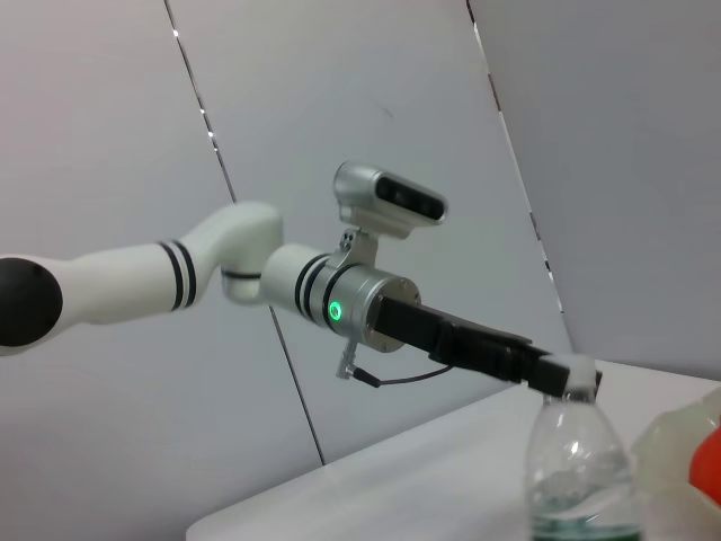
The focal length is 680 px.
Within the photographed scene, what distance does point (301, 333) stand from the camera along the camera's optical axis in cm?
91.7

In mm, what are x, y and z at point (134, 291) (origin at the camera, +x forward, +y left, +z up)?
(515, 176, -14)

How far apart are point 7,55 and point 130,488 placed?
1.785 feet

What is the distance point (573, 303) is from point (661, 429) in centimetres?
41.0

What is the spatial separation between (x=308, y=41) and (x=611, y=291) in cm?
51.6

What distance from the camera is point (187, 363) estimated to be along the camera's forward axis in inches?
34.70

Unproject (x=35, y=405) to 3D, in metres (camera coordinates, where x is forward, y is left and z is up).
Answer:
(0.833, 0.402, -0.161)

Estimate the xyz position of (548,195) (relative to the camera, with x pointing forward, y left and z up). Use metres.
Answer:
(0.950, -0.250, 0.106)

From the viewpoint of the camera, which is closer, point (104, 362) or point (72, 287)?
point (72, 287)

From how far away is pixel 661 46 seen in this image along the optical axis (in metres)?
0.686

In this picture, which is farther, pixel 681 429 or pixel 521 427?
pixel 521 427

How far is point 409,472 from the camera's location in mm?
790

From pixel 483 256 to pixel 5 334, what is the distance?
26.40 inches

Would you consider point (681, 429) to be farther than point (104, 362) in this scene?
No

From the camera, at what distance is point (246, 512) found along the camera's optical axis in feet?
2.739

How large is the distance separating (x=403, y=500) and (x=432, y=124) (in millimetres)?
510

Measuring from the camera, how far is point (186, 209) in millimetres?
870

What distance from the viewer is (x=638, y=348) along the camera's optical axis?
88.1 centimetres

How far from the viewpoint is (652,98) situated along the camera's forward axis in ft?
2.362

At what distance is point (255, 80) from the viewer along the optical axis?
0.890m

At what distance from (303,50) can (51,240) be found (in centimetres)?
39.9
